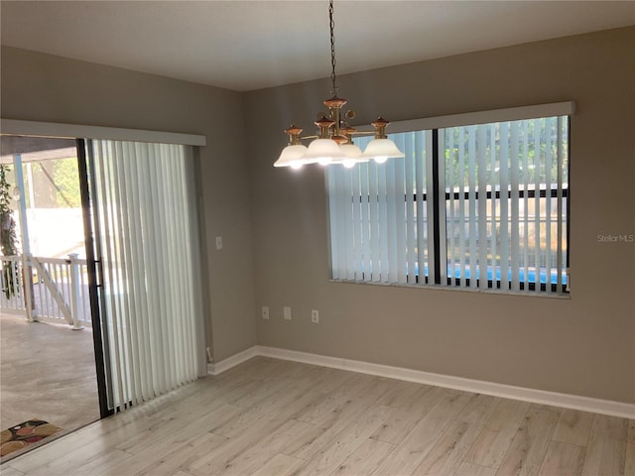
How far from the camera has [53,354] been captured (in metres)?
4.99

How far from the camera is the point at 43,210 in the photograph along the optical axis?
6340mm

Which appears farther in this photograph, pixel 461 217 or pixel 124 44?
pixel 461 217

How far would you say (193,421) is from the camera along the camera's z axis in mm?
3422

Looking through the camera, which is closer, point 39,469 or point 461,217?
point 39,469

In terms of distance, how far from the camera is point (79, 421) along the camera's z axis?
348cm

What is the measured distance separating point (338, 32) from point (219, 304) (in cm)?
255

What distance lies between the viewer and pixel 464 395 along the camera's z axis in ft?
12.0

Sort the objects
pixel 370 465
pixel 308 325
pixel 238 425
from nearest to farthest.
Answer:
1. pixel 370 465
2. pixel 238 425
3. pixel 308 325

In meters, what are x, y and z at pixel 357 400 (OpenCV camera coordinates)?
(0.30, 1.22, 3.67)

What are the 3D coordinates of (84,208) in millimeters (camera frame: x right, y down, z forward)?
(-1584, -199, 3338)

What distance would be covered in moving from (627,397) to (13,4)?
4.12 meters

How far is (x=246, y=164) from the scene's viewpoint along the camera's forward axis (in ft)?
15.1

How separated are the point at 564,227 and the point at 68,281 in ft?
18.1

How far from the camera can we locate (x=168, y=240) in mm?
3916

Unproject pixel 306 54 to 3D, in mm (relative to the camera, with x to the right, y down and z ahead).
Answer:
(-77, -1243, 3311)

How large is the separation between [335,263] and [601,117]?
228cm

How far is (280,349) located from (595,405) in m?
2.62

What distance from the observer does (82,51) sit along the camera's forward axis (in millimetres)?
3029

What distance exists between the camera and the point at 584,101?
10.3ft

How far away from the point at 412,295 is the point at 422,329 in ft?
0.94

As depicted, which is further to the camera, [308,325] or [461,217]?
[308,325]

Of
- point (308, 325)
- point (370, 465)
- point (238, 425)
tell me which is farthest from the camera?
point (308, 325)
